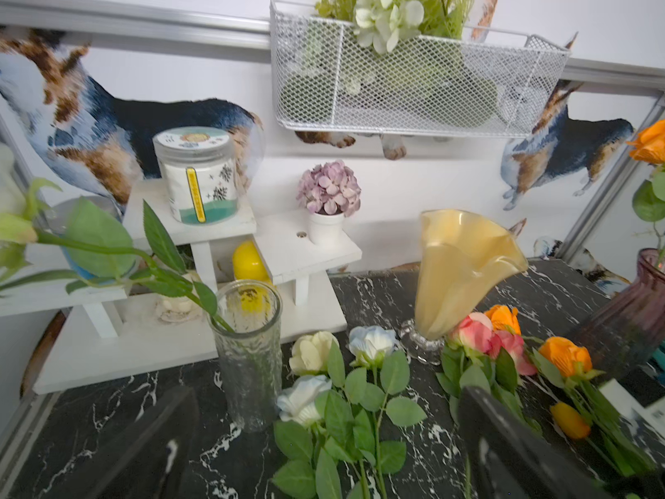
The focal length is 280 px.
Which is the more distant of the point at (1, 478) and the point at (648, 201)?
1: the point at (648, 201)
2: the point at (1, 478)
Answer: 1: the point at (648, 201)
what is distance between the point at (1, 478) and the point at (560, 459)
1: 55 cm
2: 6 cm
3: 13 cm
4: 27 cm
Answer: 1: 55 cm
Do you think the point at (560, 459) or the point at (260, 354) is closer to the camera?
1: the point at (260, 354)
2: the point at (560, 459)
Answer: 2: the point at (560, 459)
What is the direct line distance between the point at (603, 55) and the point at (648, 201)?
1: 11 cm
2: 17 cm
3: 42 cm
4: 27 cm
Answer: 4: 27 cm
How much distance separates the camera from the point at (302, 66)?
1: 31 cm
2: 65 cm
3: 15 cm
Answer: 1: 31 cm
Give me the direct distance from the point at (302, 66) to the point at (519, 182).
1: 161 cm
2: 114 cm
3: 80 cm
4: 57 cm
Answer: 4: 57 cm
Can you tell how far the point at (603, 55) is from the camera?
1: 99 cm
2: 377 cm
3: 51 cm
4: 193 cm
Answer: 3: 51 cm
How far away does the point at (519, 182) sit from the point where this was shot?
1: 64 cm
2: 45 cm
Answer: 1: 64 cm
